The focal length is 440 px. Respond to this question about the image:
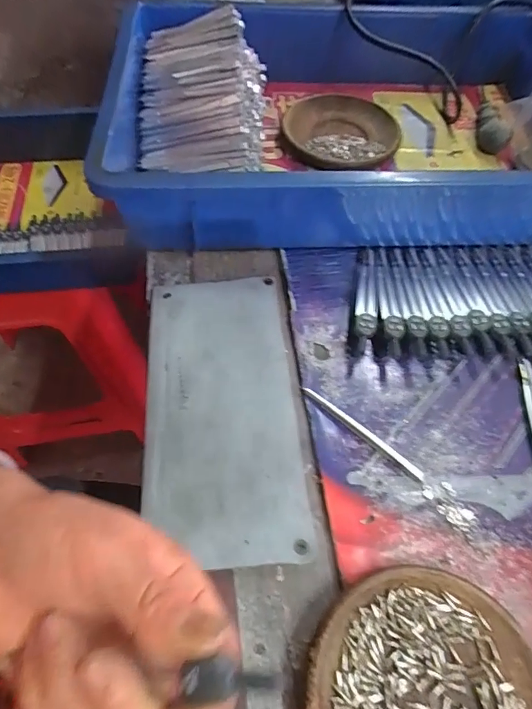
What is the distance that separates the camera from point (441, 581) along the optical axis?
8.96 inches

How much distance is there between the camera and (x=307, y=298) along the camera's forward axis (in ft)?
1.114

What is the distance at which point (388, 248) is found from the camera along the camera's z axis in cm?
36.7

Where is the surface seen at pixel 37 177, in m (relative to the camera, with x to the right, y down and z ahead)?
(-0.334, -0.259, 0.647)

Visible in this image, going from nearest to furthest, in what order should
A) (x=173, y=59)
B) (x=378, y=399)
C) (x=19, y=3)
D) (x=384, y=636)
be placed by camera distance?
(x=384, y=636) < (x=378, y=399) < (x=173, y=59) < (x=19, y=3)

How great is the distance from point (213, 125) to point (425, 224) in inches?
7.63

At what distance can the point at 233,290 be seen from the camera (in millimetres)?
335

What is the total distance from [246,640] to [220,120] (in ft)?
1.202

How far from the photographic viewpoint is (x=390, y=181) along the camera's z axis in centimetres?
30.5

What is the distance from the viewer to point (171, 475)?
0.842ft

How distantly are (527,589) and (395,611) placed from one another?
0.079 m

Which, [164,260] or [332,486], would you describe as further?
[164,260]

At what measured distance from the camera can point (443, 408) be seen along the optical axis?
0.297 meters

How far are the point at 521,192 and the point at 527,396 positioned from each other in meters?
0.148

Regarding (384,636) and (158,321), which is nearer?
(384,636)

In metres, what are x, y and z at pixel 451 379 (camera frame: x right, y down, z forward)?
(0.130, 0.017, 0.310)

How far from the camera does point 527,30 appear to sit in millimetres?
468

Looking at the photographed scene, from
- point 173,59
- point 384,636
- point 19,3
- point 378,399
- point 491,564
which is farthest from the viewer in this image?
point 19,3

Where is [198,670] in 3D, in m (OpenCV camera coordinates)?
(-0.022, 0.103, 0.145)

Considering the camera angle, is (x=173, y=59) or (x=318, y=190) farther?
(x=173, y=59)

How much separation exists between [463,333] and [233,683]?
252 millimetres

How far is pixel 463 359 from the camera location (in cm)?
31.8

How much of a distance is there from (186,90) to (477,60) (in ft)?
1.125
